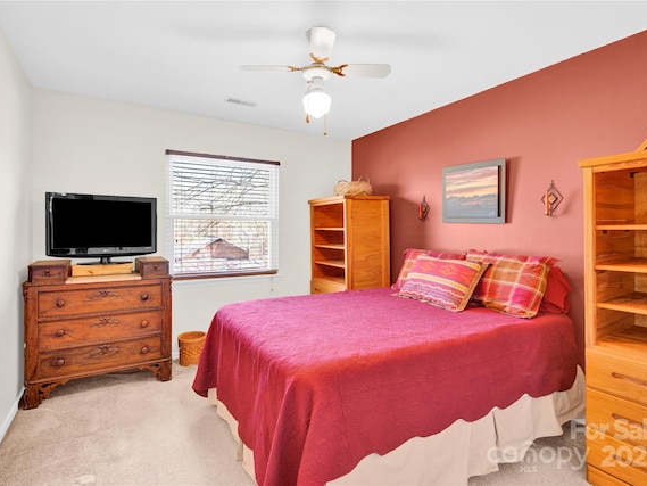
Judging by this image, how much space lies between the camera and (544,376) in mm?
2174

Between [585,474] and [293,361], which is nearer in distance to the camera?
[293,361]

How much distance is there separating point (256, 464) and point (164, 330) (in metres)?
1.85

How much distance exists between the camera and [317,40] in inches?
84.1

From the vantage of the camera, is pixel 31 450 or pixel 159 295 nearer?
pixel 31 450

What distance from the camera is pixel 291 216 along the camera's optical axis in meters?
4.46

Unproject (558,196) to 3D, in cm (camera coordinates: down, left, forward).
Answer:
(-34, -169, 265)

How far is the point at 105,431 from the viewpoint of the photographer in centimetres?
238

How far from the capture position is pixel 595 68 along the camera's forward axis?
245 centimetres

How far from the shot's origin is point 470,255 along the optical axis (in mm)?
3036

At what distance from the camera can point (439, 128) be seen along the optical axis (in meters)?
3.58

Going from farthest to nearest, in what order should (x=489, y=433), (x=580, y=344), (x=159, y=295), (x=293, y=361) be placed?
(x=159, y=295) > (x=580, y=344) > (x=489, y=433) > (x=293, y=361)

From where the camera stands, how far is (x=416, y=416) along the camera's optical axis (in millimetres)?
1685

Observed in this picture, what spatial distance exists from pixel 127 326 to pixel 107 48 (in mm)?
2074

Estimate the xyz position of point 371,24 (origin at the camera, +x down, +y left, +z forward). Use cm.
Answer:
(-127, -28, 215)

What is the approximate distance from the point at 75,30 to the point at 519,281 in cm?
323

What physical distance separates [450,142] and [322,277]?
211cm

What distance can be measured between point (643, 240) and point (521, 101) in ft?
4.37

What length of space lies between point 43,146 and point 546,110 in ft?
13.4

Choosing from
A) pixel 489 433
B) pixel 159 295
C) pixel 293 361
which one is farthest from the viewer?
pixel 159 295

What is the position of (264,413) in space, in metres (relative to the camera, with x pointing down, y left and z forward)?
(0.77, 0.27, 1.68)

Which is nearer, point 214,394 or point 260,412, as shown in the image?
point 260,412

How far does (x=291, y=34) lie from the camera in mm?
2264
